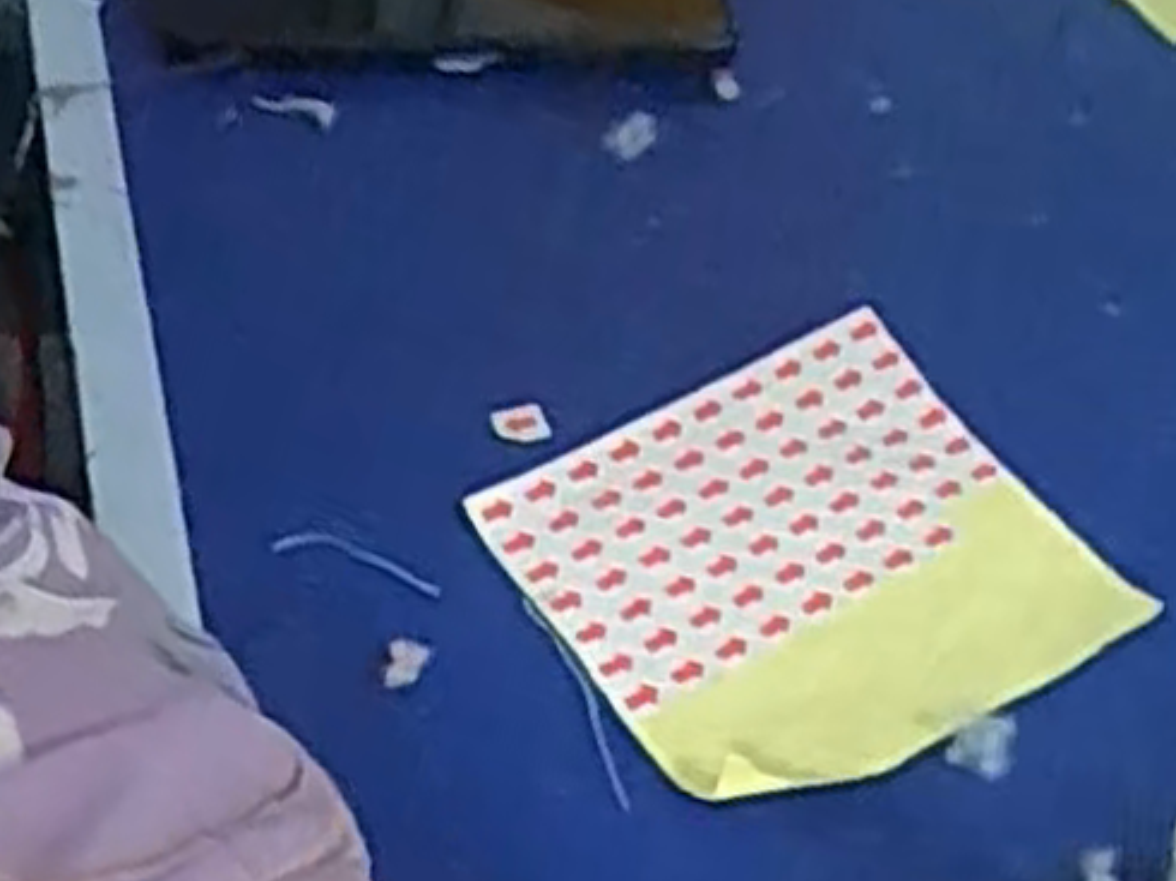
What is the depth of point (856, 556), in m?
0.407
